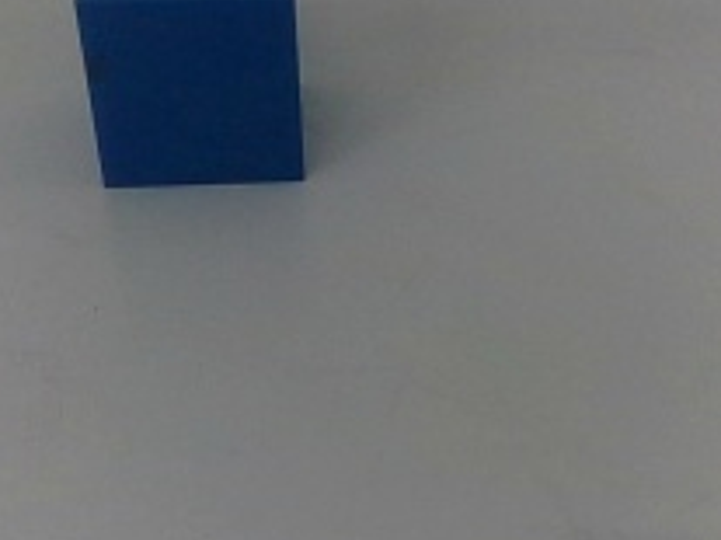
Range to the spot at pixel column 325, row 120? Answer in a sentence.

Relative to the camera, the spot at pixel column 325, row 120 sits at a depth of 42.5 cm.

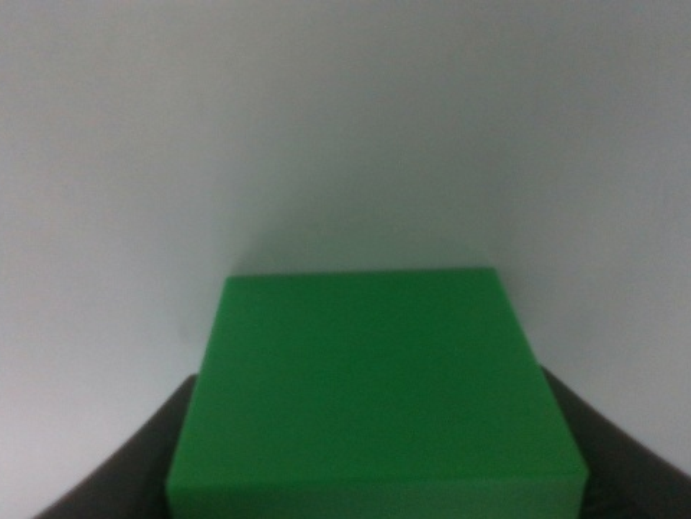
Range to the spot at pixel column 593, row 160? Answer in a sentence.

Relative to the camera, the spot at pixel column 593, row 160 sits at a depth of 11.0 cm.

